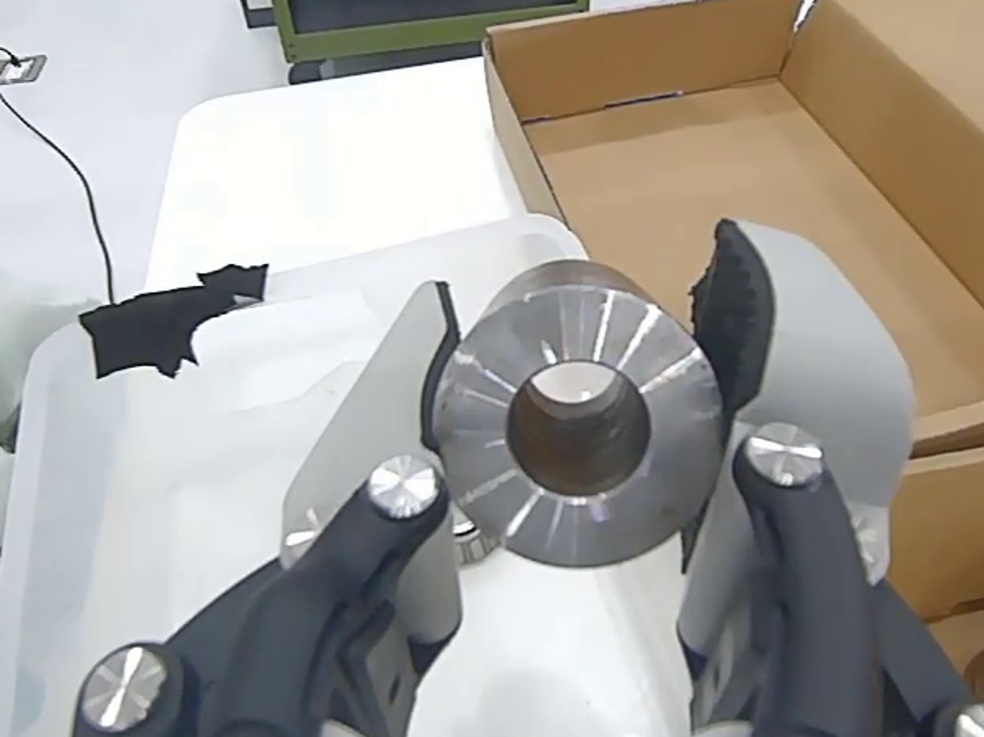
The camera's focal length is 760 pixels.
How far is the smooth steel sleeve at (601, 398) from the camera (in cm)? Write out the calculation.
True size ≈ 4.0 cm
Opposite edges: (495, 538), (667, 313)
Apparent size = √((667 − 495)² + (538 − 313)²) = 283 px
Distance from the camera = focal length × true size ÷ apparent size = 760 × 4.0 ÷ 283 = 10.7 cm
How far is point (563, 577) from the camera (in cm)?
29.2
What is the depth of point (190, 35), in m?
1.796
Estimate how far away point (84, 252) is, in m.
1.287
